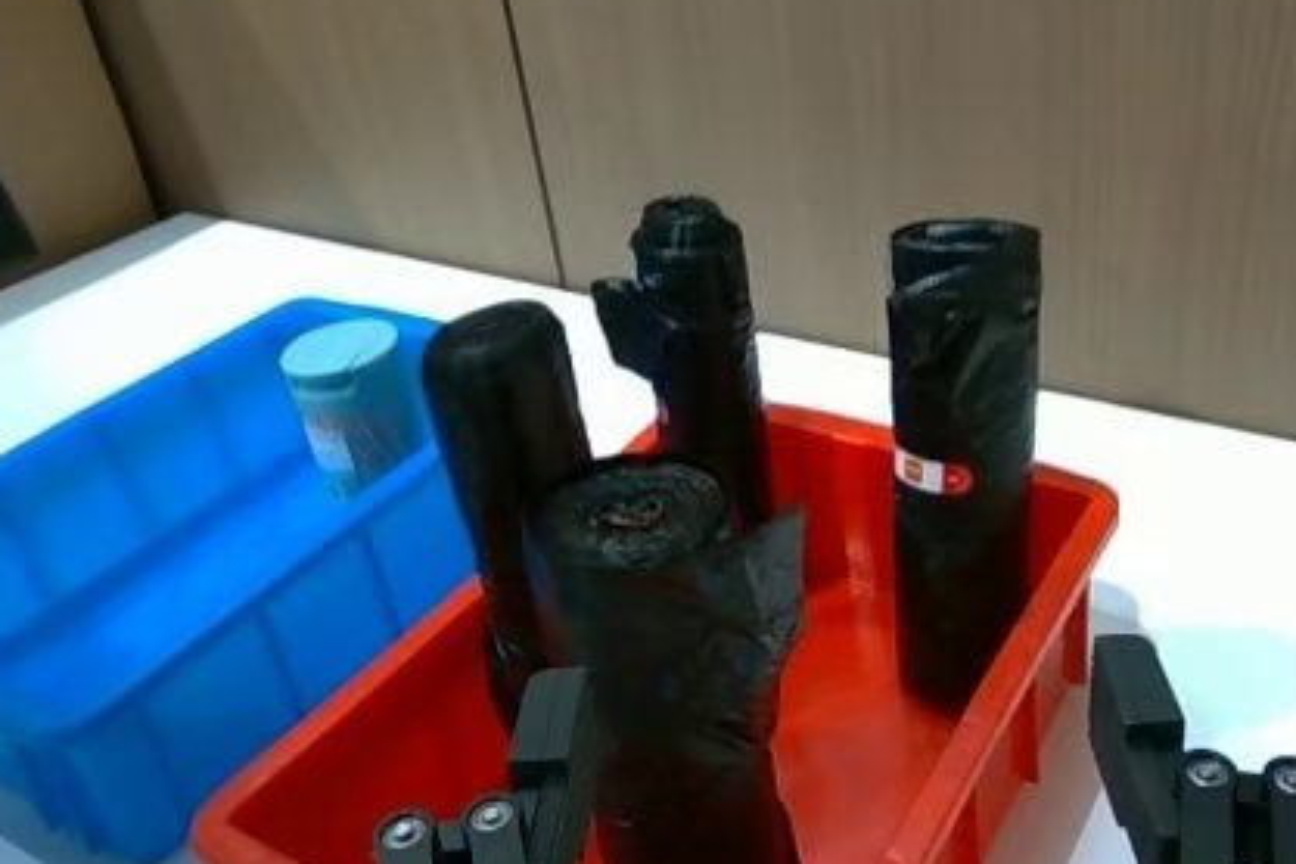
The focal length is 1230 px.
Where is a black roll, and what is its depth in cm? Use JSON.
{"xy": [968, 275], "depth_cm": 35.7}
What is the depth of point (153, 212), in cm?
91.3
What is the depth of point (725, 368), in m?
0.420
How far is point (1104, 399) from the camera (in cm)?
58.7
